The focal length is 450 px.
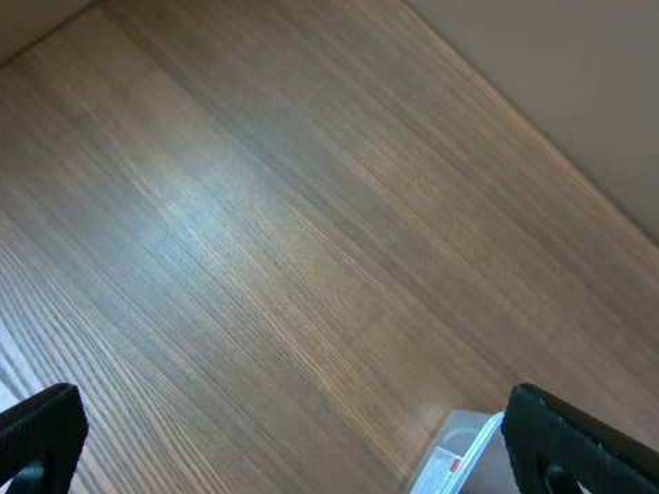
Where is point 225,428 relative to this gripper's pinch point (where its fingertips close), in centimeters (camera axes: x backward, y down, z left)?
(-31.9, 13.8, 9.1)

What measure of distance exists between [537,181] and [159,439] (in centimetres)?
48.4

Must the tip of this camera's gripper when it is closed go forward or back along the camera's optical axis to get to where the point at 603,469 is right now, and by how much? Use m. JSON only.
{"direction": "back", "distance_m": 0.026}

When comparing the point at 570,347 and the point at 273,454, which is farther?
the point at 570,347

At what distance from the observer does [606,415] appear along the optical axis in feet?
1.548

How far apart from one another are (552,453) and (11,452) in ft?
0.303

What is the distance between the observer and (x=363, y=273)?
46.8 centimetres

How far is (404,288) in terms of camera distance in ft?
1.545

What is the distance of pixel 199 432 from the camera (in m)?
0.410

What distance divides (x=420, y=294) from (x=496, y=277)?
8.6 centimetres

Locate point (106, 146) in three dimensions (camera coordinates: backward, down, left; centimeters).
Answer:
(-45.8, -10.7, 23.8)

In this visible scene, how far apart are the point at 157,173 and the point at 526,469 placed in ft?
1.466

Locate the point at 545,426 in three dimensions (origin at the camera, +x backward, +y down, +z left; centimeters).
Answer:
(-8.4, 3.3, -3.9)

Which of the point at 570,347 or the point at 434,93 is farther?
the point at 434,93

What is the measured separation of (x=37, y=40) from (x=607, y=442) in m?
0.606

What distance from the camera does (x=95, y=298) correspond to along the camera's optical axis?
0.422 meters

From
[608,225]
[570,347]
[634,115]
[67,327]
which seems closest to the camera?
[67,327]

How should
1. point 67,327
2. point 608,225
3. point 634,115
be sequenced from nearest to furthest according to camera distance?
point 67,327
point 634,115
point 608,225

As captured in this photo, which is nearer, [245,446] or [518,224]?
[245,446]

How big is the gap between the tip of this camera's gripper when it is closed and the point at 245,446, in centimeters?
36.1

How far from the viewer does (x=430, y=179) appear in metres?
0.504

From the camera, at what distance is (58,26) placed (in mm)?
481

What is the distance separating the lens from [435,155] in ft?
1.680

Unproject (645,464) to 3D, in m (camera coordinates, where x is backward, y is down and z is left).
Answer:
(-0.064, 0.030, -0.044)

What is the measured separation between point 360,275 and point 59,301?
0.986 ft

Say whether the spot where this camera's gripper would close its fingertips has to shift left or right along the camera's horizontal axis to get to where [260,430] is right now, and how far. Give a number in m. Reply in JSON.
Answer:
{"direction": "left", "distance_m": 0.059}

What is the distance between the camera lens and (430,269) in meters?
0.480
